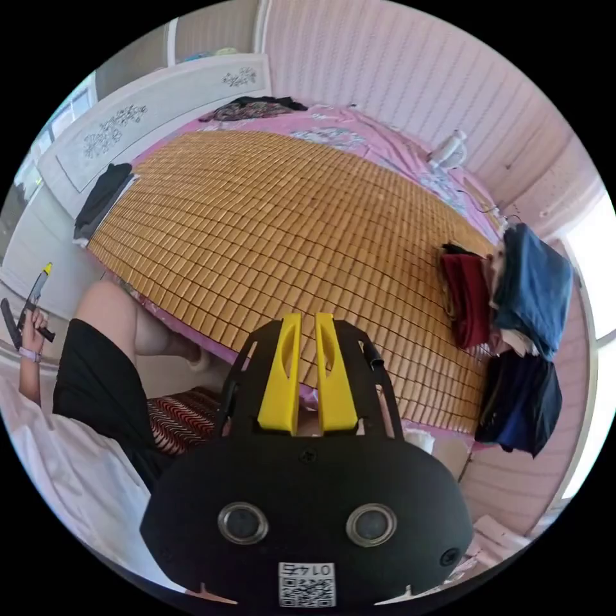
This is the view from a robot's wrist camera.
For the bamboo mat at pixel (276, 212) versus the spot at (278, 157), closer to the camera is the bamboo mat at pixel (276, 212).
The picture puts the spot at (339, 199) at a depth of 50.9 cm.
Depth comparison of the spot at (213, 262) and the spot at (367, 225): the farther is the spot at (367, 225).
A straight line from the bamboo mat at pixel (276, 212) to the spot at (367, 225) would be 26.8 cm long.
The range from the camera to the spot at (243, 317) is 35.8 cm.
From the lens, the spot at (191, 239) is about 39.9 cm away.
Looking through the camera, the spot at (303, 308) is about 37.9 cm away.
